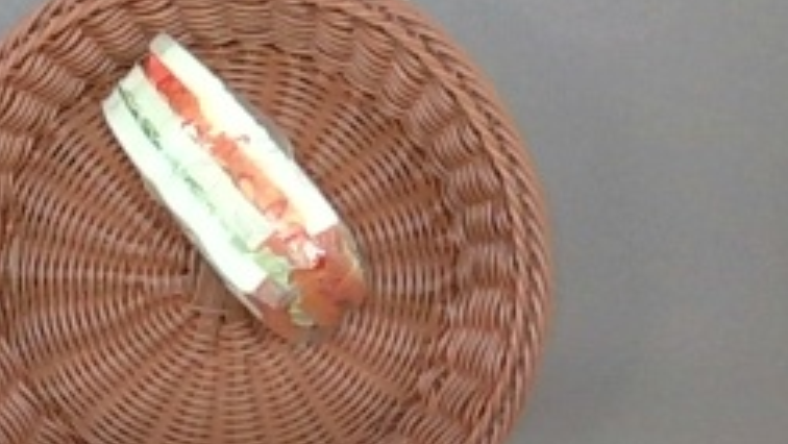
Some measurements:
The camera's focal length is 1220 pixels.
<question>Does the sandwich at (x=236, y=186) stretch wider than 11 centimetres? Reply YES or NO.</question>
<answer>NO</answer>
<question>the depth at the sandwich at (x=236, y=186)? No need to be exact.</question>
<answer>48 centimetres</answer>
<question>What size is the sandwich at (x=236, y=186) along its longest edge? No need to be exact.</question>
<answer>15 centimetres</answer>
